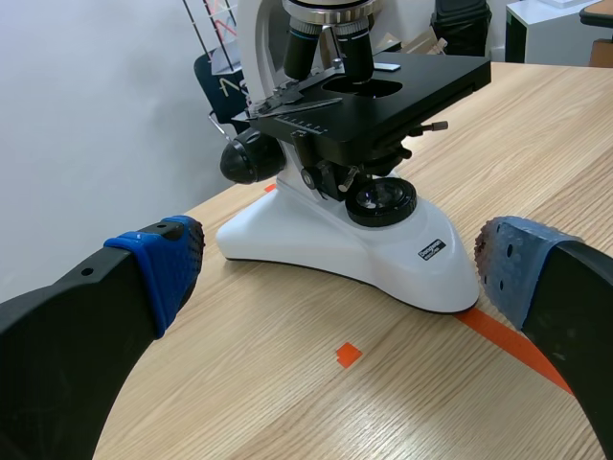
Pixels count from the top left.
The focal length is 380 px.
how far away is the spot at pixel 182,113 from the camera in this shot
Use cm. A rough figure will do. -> It's roughly 135 cm from the lens.
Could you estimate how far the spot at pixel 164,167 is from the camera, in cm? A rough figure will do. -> 136 cm.
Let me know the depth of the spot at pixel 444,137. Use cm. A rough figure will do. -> Roughly 57 cm from the viewpoint.
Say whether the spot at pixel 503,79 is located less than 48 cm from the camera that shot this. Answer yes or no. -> no
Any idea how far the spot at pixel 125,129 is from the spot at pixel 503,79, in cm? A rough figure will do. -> My estimate is 110 cm.
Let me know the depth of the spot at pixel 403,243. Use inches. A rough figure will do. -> I'd say 13 in.
